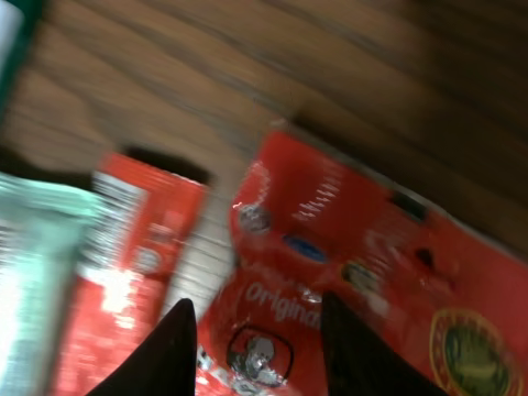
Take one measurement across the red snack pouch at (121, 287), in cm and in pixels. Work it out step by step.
True size ≈ 2.8 cm
Endpoints: (78, 271), (163, 302)
Apparent size = √((163 − 78)² + (302 − 271)²) = 90 px
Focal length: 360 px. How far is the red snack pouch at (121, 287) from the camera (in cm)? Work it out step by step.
Depth = focal length × true size / apparent size = 360 × 2.8 / 90 = 11.2 cm
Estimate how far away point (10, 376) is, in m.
0.11
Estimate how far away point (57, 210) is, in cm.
11.3
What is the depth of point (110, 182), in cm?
11.4
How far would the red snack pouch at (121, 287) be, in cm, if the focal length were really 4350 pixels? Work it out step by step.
Depth = focal length × true size / apparent size = 4350 × 2.8 / 90 = 135.3 cm
